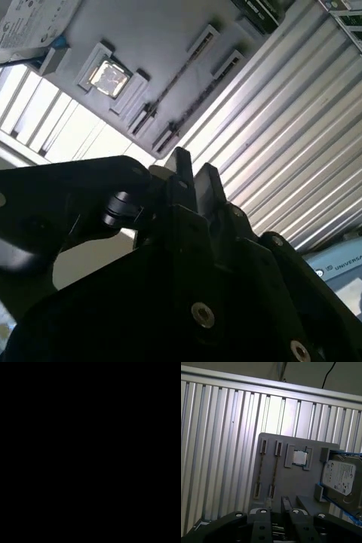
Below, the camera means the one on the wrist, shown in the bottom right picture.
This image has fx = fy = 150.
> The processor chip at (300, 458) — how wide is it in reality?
32 millimeters
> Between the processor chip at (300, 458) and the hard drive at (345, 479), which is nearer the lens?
the hard drive
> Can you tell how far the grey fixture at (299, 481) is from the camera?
373 millimeters
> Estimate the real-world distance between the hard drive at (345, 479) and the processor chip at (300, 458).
112 millimeters
